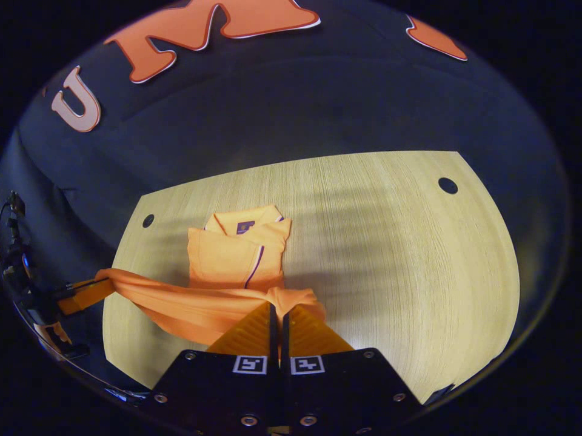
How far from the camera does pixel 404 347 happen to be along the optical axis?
197 millimetres

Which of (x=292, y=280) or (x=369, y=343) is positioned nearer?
(x=369, y=343)

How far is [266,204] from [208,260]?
7.46 inches

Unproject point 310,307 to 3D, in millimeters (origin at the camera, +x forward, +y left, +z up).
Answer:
(139, -16, -80)

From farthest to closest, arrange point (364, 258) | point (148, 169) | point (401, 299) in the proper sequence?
point (148, 169)
point (364, 258)
point (401, 299)

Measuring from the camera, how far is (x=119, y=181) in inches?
19.56

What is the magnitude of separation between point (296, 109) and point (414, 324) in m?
0.49

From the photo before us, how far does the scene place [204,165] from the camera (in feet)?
1.65

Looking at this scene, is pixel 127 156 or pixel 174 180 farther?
pixel 174 180

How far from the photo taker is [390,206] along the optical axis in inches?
14.30

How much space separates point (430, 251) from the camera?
286mm

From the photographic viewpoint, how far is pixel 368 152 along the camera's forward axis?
0.47 meters

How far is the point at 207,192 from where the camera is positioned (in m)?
0.52

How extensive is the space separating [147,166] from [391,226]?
2.236 feet

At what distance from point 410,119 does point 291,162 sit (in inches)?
13.41

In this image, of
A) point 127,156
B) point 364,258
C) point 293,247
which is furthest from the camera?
point 127,156

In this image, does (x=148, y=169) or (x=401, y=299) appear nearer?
(x=401, y=299)

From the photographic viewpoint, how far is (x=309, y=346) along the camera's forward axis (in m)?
0.08

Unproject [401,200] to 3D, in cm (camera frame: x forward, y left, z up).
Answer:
(36.5, -23.6, 4.4)

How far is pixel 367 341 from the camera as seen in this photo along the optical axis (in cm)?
22.4

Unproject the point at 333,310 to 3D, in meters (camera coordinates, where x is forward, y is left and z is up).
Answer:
(0.270, -0.069, -0.165)

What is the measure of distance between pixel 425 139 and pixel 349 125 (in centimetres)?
22.5

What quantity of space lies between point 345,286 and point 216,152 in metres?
0.46
